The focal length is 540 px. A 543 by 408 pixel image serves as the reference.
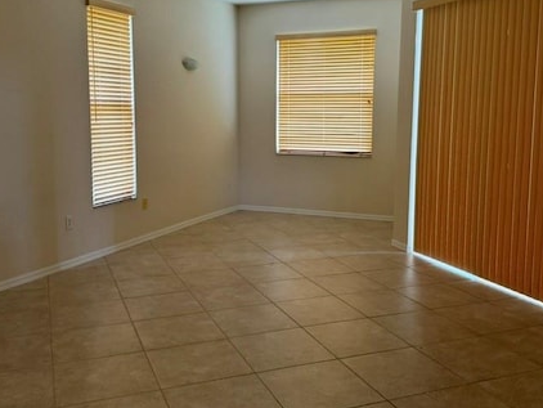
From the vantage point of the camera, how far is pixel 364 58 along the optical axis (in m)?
6.48

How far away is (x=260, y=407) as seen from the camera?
8.11ft

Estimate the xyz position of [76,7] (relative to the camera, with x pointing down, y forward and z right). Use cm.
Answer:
(-166, 451, -164)

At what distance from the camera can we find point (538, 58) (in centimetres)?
359

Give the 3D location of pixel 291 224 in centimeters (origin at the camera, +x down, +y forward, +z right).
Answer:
(24, 652, 24)

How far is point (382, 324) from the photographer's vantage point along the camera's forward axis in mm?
3420

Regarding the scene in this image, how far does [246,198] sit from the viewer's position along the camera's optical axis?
7.45 meters

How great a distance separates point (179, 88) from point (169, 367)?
3751mm

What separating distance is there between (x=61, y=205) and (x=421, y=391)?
3250 millimetres

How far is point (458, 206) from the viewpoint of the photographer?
14.6 ft

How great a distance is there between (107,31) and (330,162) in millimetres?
3179

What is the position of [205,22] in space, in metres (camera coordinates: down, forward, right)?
(-2.14, 6.32, -0.78)

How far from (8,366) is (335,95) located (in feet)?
16.2

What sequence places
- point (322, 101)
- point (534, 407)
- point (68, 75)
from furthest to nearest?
point (322, 101) → point (68, 75) → point (534, 407)

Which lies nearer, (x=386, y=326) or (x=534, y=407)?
(x=534, y=407)

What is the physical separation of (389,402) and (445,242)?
2436 mm

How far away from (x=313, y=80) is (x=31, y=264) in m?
4.05

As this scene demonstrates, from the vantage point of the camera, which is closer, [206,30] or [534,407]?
[534,407]

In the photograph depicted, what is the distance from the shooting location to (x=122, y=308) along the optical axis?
3712 mm

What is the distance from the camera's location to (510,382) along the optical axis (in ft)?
8.81

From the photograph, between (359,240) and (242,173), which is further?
(242,173)

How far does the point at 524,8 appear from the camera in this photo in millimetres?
3676

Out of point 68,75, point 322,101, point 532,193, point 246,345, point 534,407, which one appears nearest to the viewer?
point 534,407
